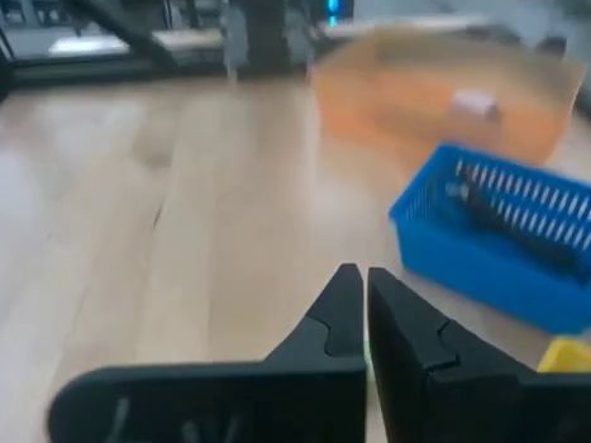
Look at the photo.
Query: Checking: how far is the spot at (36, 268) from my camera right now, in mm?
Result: ~343mm
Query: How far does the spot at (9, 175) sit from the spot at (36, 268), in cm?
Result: ~15.4cm
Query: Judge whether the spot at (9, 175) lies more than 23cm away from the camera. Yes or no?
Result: yes
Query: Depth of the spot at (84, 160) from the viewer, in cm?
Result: ~45.5cm
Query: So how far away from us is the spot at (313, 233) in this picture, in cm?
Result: ~35.3cm
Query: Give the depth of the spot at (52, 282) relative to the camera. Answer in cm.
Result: ~33.1cm
